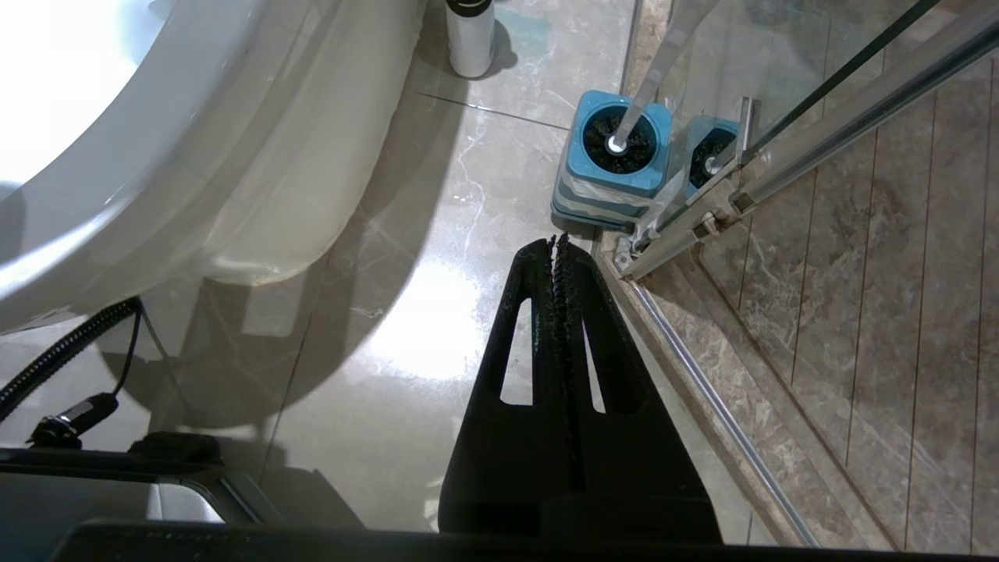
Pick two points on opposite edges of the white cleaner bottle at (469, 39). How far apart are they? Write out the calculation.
Actual size ≈ 5.4 cm
Edges: (449, 39), (493, 39)
Size in the image = 493 - 449 = 44 px
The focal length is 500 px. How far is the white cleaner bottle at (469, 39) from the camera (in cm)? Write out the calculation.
Distance = focal length × actual size / size in the image = 500 × 5.4 / 44 = 61.4 cm
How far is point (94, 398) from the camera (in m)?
0.45
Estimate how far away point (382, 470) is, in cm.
57.0
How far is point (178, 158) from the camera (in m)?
0.24
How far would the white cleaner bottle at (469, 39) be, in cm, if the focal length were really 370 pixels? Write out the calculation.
Distance = focal length × actual size / size in the image = 370 × 5.4 / 44 = 45.4 cm
